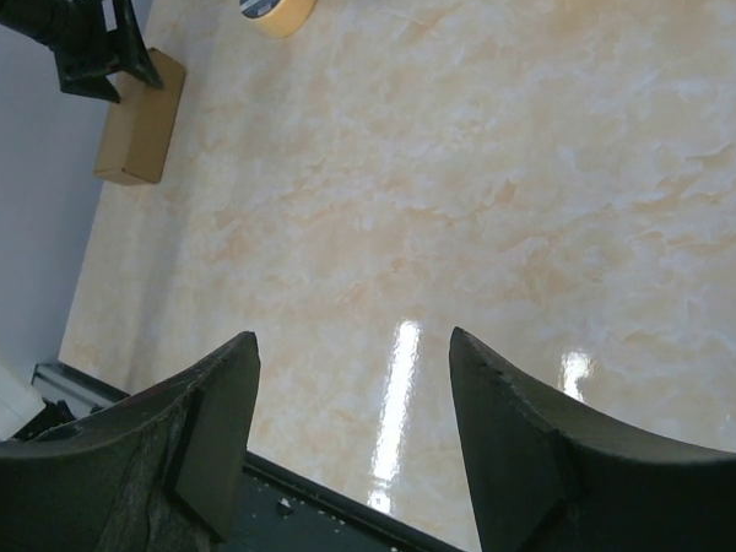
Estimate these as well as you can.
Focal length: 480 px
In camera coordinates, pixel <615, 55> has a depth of 36.3 centimetres.
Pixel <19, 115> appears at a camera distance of 71.9 centimetres.
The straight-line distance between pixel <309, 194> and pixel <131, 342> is 33.8 centimetres.
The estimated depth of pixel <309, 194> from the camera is 51.4 centimetres.
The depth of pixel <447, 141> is 43.2 centimetres.
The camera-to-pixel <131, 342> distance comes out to 64.5 centimetres.
